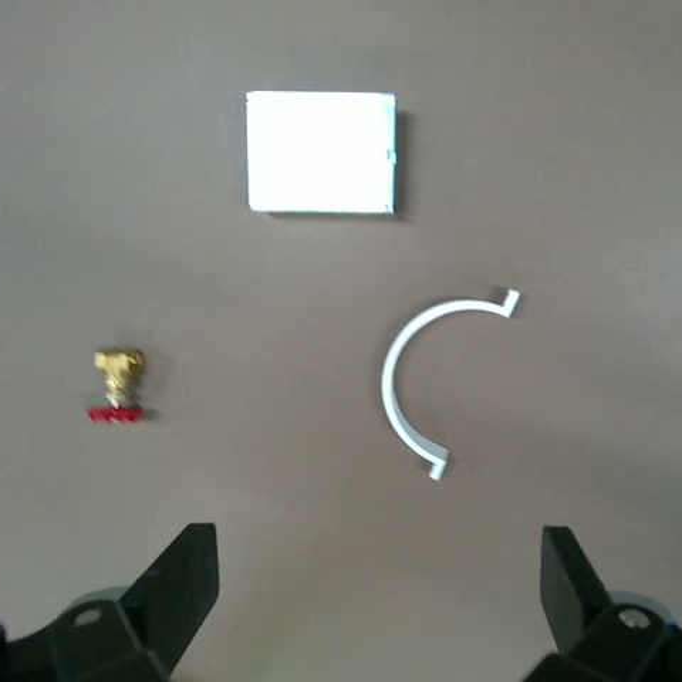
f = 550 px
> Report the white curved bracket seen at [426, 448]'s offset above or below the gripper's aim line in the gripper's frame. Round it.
7 cm down
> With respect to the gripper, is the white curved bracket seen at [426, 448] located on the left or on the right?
Right
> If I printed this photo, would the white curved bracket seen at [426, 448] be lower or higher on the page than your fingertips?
Higher
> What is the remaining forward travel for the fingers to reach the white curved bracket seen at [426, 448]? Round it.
38 cm
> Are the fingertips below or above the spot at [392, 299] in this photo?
Below
